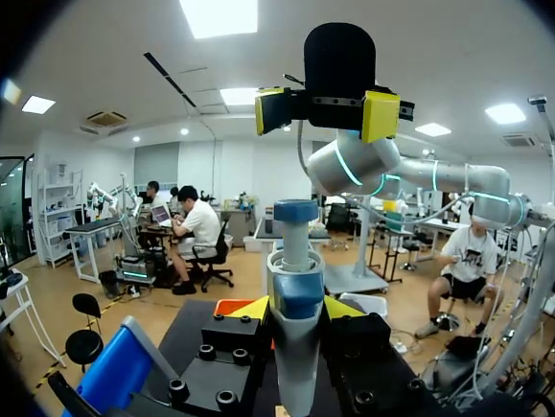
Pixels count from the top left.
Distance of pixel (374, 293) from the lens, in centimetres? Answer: It's about 212.4 centimetres away.
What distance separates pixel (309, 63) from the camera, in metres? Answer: I'd estimate 0.151 metres.
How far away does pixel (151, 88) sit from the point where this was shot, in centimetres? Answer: I'd say 208.0 centimetres.
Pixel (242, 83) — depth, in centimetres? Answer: Its depth is about 241.4 centimetres.
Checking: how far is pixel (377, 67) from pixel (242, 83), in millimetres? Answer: That's roughly 1753 millimetres.
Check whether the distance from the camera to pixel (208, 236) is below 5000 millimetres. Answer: yes
